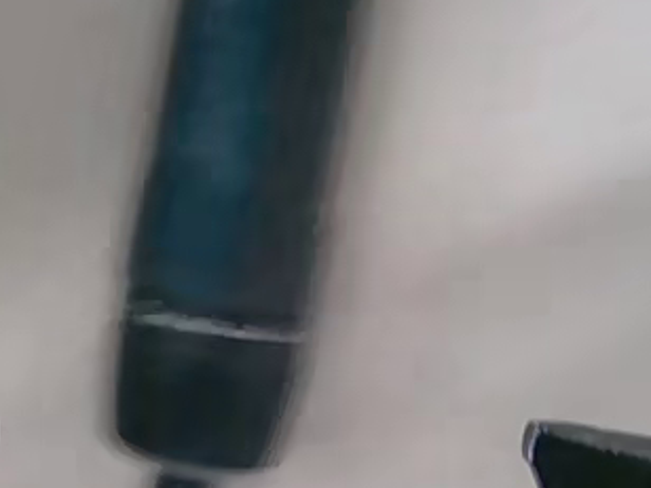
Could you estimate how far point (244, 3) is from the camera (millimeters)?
148 mm.

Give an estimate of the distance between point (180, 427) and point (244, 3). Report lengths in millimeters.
approx 76 mm

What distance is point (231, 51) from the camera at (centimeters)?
14.9 cm from the camera.

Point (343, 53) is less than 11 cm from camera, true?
No.

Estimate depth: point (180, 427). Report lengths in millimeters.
It's 152 mm away.

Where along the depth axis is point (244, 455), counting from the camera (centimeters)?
Roughly 15.5 cm.

